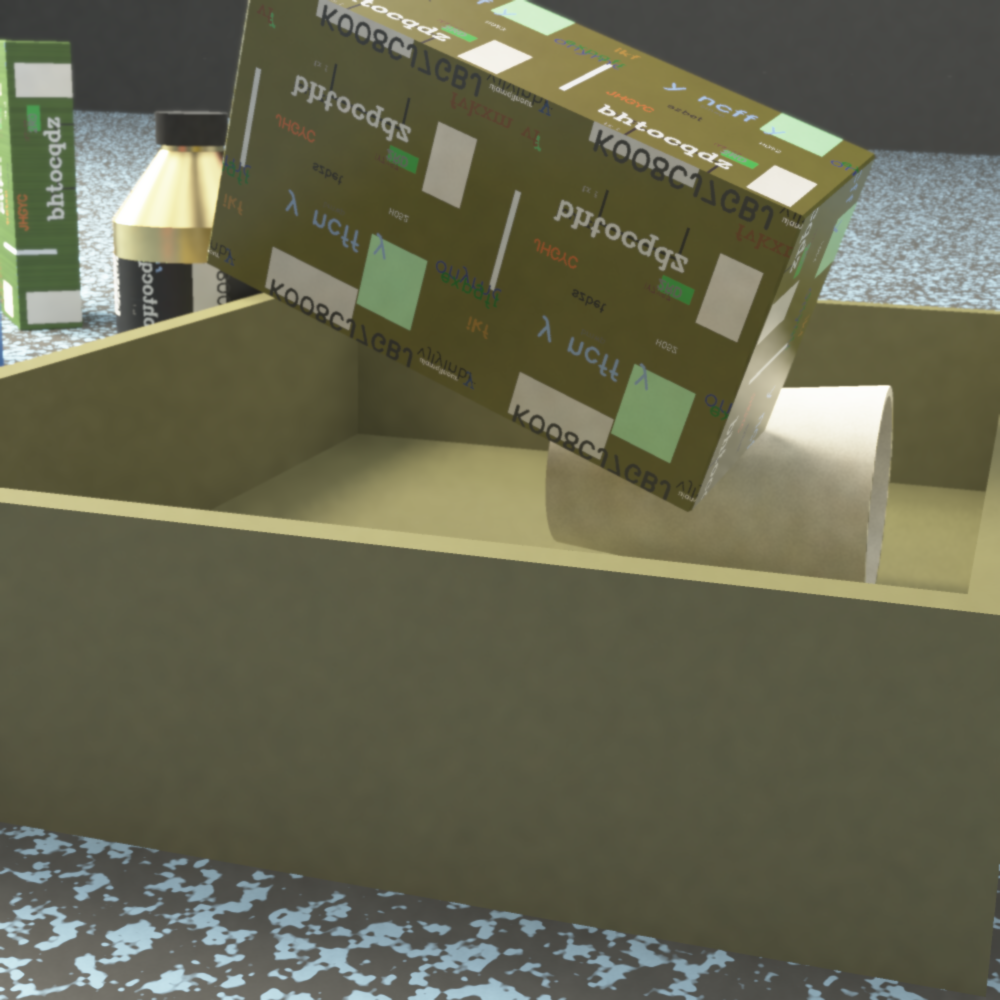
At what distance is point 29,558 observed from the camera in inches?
14.11

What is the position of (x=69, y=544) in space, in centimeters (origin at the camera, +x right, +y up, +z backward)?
(-9.1, -0.9, -35.4)

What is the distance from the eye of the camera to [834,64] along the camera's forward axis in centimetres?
344.4

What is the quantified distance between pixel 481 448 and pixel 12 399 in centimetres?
27.4

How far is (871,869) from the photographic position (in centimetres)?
31.6

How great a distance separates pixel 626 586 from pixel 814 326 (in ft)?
1.280

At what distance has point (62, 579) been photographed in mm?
357

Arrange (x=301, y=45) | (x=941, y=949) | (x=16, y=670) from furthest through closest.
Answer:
1. (x=301, y=45)
2. (x=16, y=670)
3. (x=941, y=949)

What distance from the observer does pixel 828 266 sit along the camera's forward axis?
47.1 centimetres

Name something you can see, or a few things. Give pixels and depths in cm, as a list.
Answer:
- cup [760,498]: 50.3 cm

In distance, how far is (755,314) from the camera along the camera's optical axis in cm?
42.7

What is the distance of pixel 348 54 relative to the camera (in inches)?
17.81

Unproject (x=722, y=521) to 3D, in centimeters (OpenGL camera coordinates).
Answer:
(6.8, -0.7, -51.0)

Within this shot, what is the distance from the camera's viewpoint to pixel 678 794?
325mm

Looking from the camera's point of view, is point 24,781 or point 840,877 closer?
point 840,877

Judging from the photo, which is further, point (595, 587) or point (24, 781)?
point (24, 781)

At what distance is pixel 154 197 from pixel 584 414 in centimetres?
28.8

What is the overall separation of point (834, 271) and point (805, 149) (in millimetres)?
992
